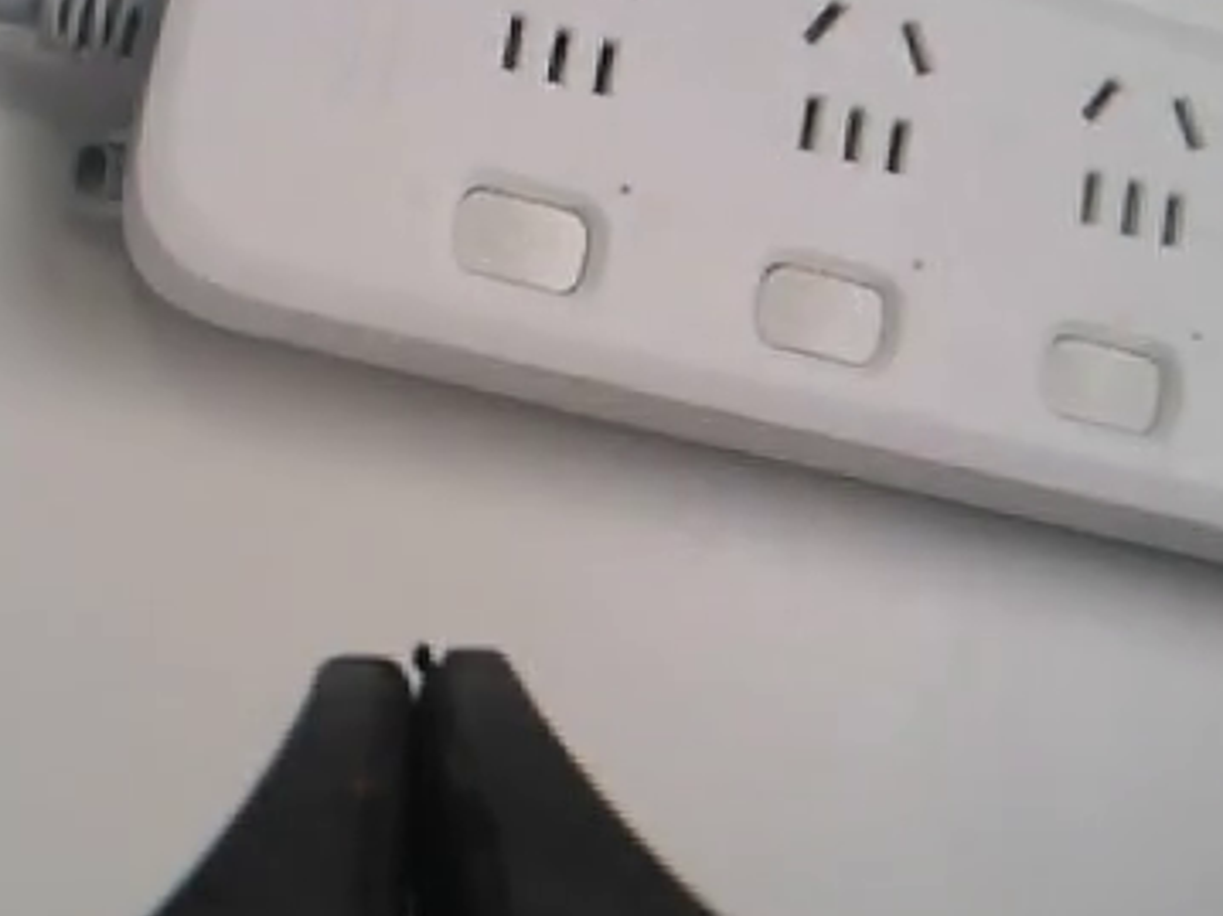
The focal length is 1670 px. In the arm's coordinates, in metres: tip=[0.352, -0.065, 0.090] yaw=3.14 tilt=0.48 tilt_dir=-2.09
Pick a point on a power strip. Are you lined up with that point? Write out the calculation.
Power strip: at (519, 117)
Going straight down, the gripper lands at: (205, 679)
Offset right in the image ≈ 0.036 m
Offset up in the image ≈ 0.072 m
Image right, in the arm's axes = (cos(yaw), sin(yaw)) = (cos(3.14), sin(3.14)) = (-1.000, 0.002)
Image up, in the arm's axes = (-sin(yaw), cos(yaw)) = (-0.002, -1.000)
Move = offset right × image right + offset up × image up = 0.036 × (-1.000, 0.002) + 0.072 × (-0.002, -1.000) = (-0.036, -0.072) m
Target = tip + move = (0.352, -0.065) + (-0.036, -0.072) = (0.316, -0.137) m
Distance to move = √((-0.036)² + (-0.072)²) = 0.080 m
Lined up (within 0.02 m)? 0.080 ≥ 0.02, so no
